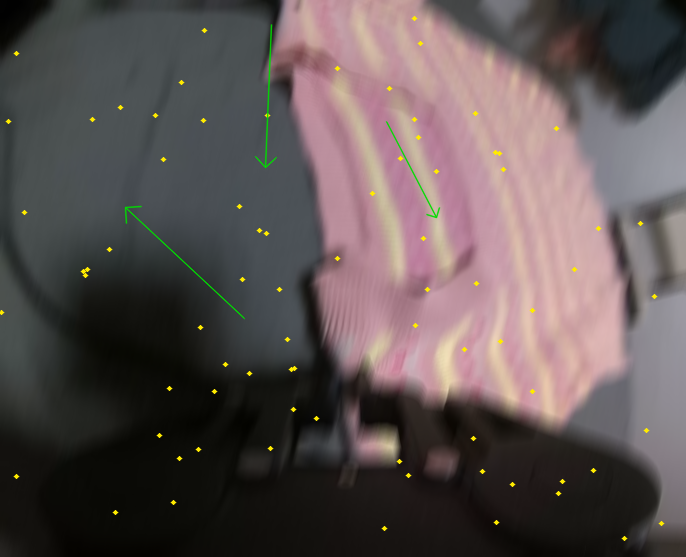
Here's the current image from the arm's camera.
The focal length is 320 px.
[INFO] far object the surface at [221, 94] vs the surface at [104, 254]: the surface at [221, 94]
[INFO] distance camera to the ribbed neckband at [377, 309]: 14.4 cm
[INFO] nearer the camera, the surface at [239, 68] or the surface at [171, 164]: the surface at [171, 164]
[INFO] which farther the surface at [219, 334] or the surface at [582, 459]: the surface at [219, 334]
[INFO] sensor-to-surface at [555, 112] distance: 36.8 cm
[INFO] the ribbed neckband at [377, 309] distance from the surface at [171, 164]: 11.8 cm
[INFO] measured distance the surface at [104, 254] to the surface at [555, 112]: 58.6 cm
